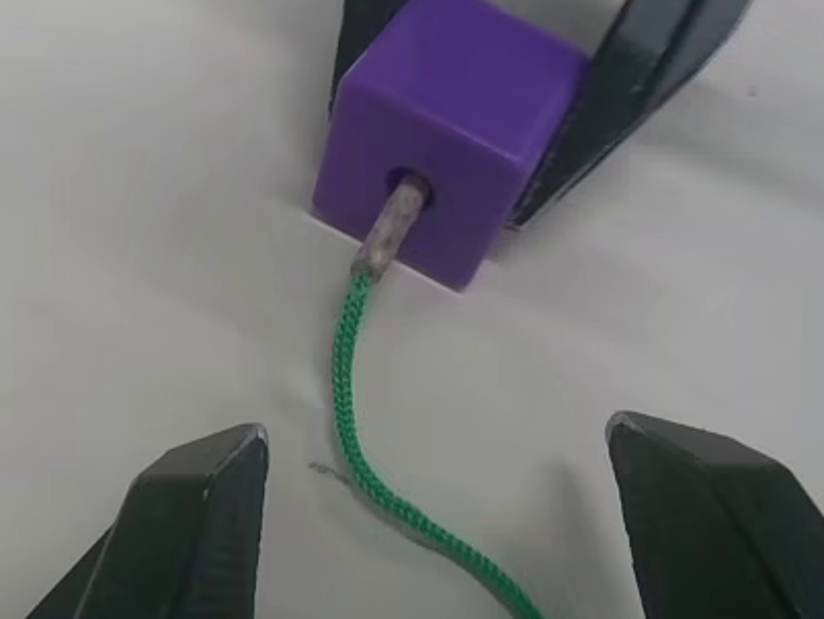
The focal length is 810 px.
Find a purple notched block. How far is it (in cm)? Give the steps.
Pixel: (456, 99)
Edges: (343, 78), (530, 176)
Size in the image = √((530 − 343)² + (176 − 78)²) = 211 px
True size ≈ 3.0 cm
Distance from the camera = focal length × true size / size in the image = 810 × 3.0 / 211 = 11.5 cm
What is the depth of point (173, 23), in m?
0.153
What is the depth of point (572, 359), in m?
0.130
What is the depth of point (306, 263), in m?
0.130
